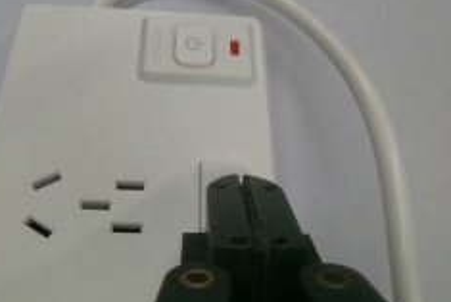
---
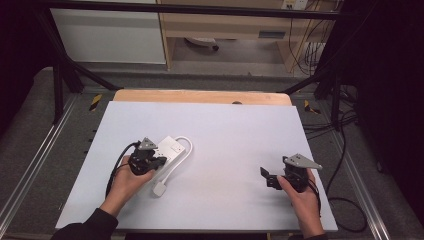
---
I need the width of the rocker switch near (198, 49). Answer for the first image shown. 1.3 cm
